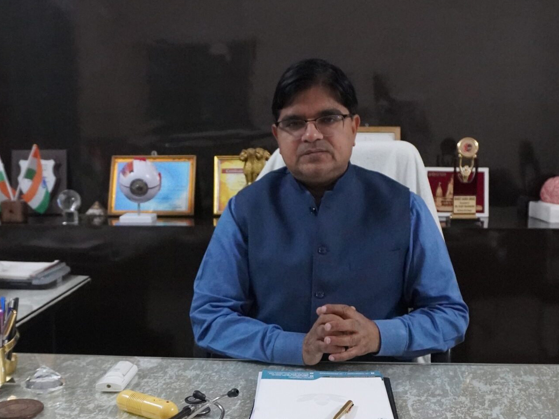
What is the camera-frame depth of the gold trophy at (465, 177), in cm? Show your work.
Edge pixels: (467, 137), (464, 218)
Real span across the line of sight: about 29.1 cm
Span in pixels = sqrt((467 - 464)^2 + (218 - 137)^2) = 81 px
Focal length: about 750 px
Depth = focal length * real span / span in pixels = 750 * 29.1 / 81 = 269.4 cm
